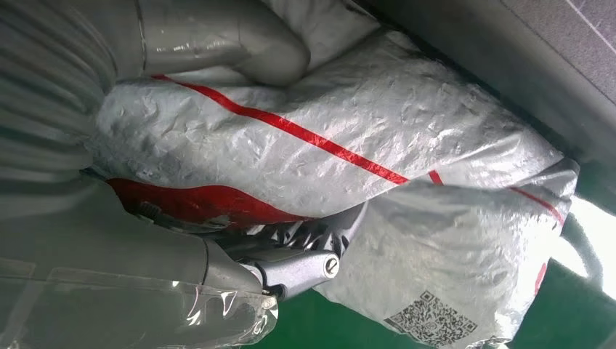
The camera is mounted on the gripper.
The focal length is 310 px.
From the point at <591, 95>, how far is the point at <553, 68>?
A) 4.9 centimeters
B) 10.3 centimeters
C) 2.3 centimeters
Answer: C
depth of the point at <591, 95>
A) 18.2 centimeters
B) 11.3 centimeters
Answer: B
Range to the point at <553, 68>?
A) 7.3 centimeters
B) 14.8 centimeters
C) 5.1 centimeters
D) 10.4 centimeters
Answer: D
